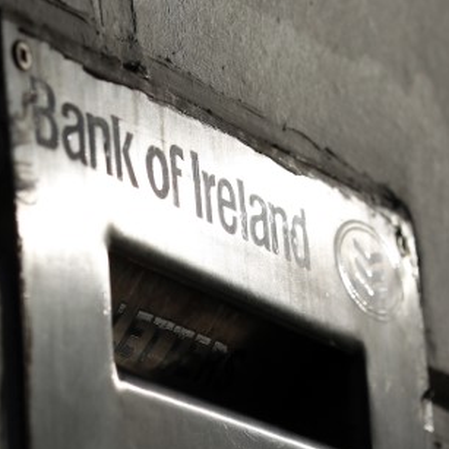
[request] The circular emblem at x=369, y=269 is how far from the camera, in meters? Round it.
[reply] Approx. 1.78 meters
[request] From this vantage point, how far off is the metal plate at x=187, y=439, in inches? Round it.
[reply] Approx. 63 inches
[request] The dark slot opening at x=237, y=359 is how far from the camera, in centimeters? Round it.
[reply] Approx. 171 centimeters
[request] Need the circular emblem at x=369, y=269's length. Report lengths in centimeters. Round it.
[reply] Approx. 6 centimeters
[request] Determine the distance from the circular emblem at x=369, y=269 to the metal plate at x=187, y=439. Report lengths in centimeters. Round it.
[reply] Approx. 24 centimeters
